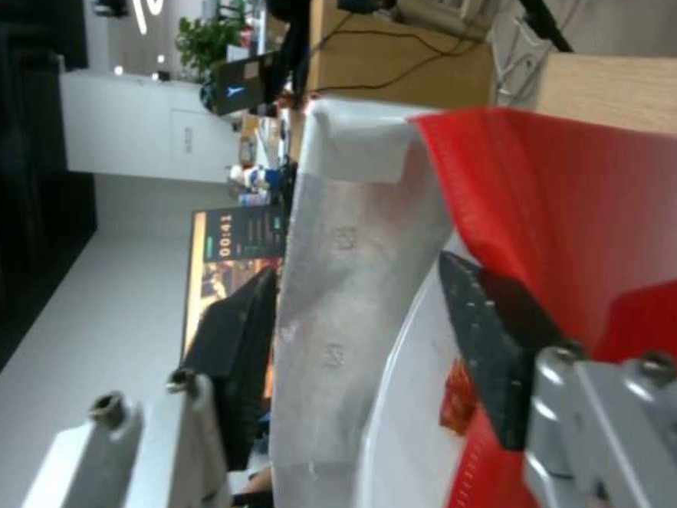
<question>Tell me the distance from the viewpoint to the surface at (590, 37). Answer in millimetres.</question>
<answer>I'd say 1177 millimetres.</answer>
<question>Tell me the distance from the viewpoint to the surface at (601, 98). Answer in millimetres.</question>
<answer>I'd say 409 millimetres.</answer>
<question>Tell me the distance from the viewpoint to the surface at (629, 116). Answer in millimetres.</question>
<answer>I'd say 382 millimetres.</answer>
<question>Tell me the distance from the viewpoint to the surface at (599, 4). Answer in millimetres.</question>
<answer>I'd say 1157 millimetres.</answer>
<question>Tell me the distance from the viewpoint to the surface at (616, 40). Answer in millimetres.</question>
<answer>I'd say 1101 millimetres.</answer>
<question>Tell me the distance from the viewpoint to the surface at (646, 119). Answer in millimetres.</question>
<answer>I'd say 368 millimetres.</answer>
